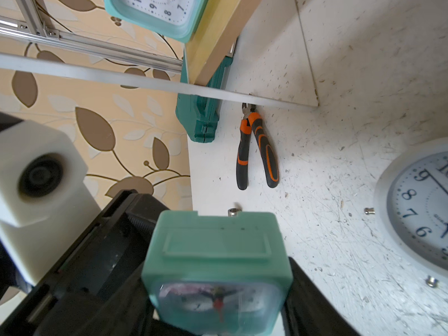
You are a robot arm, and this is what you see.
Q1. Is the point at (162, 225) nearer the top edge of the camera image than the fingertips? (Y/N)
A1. Y.

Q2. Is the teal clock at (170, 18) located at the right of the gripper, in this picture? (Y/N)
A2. N.

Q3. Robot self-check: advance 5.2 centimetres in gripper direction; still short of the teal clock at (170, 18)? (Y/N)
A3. Y.

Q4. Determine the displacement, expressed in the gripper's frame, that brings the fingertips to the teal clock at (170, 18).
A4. Left by 3.3 centimetres, up by 11.6 centimetres, forward by 10.7 centimetres.

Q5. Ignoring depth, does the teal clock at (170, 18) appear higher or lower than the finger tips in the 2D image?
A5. Higher.

